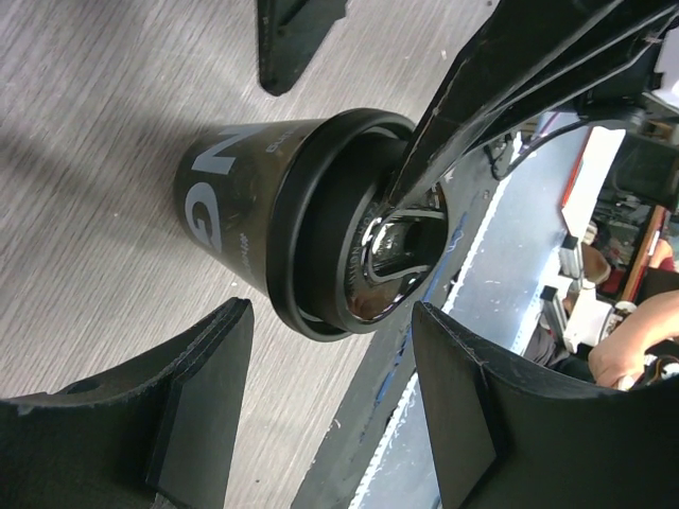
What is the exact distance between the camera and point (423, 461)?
0.561 meters

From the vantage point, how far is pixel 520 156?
45.8 cm

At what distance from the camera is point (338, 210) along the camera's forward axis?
0.419ft

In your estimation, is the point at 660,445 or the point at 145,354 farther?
the point at 145,354

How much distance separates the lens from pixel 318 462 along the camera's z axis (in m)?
0.366

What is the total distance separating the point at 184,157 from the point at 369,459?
0.368 m

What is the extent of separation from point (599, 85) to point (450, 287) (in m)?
0.241

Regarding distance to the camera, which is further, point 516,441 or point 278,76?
point 278,76

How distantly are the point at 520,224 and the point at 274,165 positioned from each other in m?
0.534

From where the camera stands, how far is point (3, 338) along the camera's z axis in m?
0.163

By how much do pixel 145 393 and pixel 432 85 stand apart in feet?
1.090

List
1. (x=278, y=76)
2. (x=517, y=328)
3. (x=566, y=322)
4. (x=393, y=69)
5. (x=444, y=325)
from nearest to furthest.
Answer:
(x=444, y=325), (x=278, y=76), (x=393, y=69), (x=517, y=328), (x=566, y=322)

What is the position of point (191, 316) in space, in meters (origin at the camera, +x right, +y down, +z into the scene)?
(-0.081, 0.032, 0.226)

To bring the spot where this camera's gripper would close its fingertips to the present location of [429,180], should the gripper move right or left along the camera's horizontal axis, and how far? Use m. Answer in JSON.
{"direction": "right", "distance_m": 0.030}

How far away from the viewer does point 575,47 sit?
0.327ft

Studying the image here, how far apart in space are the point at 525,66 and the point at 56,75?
161mm

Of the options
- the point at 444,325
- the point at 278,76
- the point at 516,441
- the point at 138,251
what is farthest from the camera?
the point at 138,251

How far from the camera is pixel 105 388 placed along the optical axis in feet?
0.228

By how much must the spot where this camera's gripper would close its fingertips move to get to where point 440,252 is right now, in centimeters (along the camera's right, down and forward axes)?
(4.6, -2.0, 2.8)

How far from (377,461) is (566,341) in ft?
2.501

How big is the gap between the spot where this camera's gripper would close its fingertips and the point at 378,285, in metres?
0.019

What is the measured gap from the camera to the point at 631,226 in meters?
3.013

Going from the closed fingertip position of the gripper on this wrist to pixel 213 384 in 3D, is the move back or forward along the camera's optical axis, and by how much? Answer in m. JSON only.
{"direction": "back", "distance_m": 0.048}

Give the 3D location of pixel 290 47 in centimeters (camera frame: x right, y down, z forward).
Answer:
(-1.6, -6.8, 13.4)

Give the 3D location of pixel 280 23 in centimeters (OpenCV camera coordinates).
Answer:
(-1.8, -7.0, 12.4)

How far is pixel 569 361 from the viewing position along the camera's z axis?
3.466ft

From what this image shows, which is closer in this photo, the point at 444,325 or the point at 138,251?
the point at 444,325
